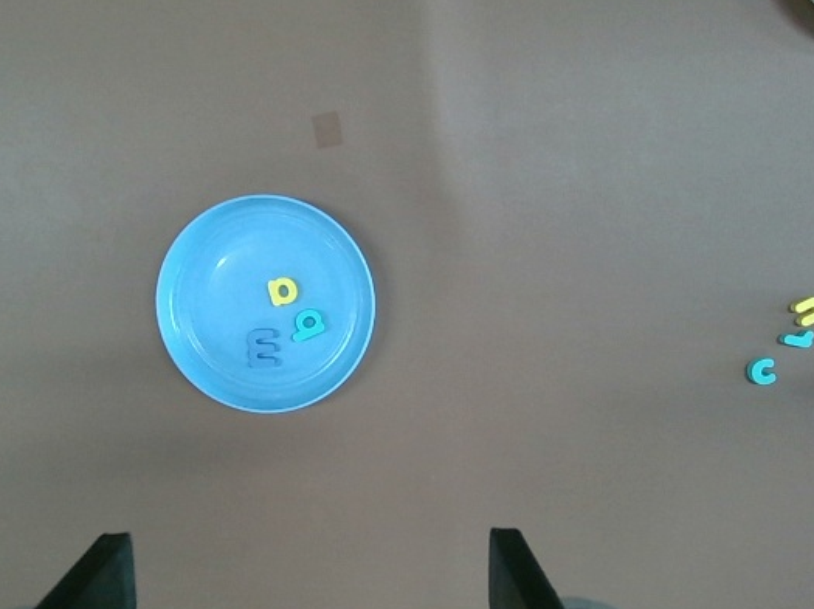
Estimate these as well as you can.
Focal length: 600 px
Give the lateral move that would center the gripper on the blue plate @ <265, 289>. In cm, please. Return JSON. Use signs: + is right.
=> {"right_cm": -7}
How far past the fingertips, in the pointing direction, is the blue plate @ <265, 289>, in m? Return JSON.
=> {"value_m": 0.40}
